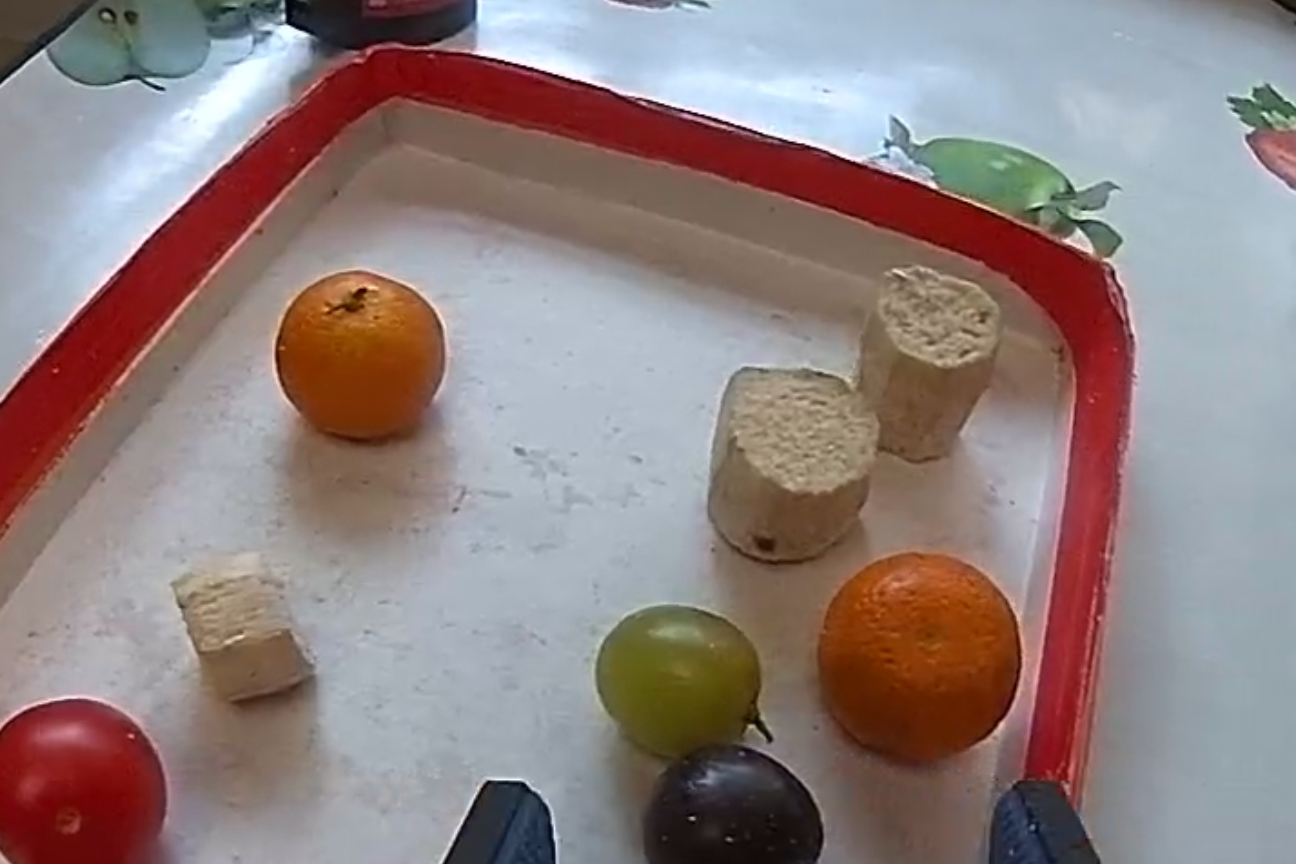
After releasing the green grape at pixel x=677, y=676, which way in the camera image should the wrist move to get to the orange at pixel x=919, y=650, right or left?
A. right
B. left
A.
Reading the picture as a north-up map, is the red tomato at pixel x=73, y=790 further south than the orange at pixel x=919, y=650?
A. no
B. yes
B.
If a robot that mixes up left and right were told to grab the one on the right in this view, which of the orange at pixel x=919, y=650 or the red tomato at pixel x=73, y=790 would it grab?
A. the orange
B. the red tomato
B.
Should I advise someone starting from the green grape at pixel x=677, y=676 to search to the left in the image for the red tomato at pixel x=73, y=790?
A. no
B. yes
B.
